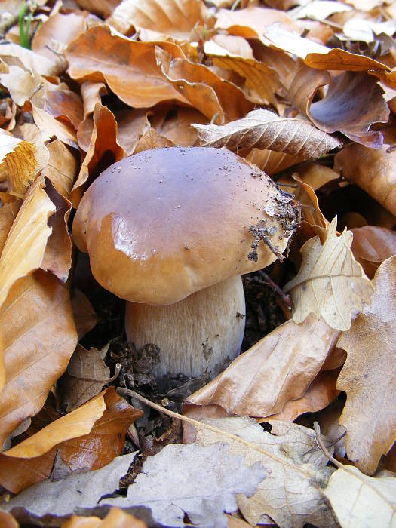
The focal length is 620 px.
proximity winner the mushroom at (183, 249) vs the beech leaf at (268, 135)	mushroom
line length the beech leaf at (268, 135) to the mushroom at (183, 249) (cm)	10
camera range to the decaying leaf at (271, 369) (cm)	25
